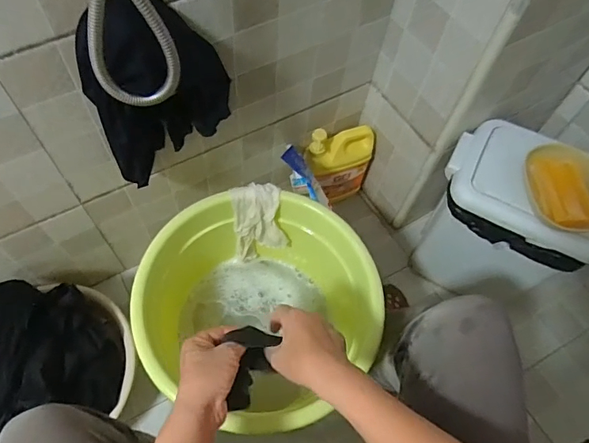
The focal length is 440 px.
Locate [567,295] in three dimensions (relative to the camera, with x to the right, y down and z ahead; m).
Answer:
(0.615, 0.168, 1.057)

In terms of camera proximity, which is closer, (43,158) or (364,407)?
(364,407)

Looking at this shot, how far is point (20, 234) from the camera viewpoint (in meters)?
0.711

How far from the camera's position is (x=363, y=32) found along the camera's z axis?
79.6 centimetres

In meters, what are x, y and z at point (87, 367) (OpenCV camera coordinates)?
(-0.357, 0.251, 0.731)

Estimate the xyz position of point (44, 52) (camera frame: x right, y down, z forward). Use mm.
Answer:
(-293, -198, 495)

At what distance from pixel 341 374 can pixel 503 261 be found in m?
0.519

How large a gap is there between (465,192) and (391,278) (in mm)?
362

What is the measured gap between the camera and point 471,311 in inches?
20.62

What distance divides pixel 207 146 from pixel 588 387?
2.999 feet

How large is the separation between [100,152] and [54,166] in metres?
0.075

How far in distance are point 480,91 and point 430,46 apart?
4.31 inches

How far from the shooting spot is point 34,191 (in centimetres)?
65.0

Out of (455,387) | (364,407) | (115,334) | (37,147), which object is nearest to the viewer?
(364,407)

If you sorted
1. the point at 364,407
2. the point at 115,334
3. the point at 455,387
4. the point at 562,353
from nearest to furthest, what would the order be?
1. the point at 364,407
2. the point at 455,387
3. the point at 115,334
4. the point at 562,353

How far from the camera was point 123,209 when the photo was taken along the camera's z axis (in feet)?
2.647

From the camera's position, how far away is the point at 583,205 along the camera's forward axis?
0.698 meters

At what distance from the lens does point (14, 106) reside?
523 mm

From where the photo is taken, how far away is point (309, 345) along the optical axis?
46.4 centimetres

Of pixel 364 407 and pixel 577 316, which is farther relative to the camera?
pixel 577 316

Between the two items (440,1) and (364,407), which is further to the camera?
(440,1)

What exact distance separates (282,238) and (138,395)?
384mm

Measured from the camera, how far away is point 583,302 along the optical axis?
41.93 inches
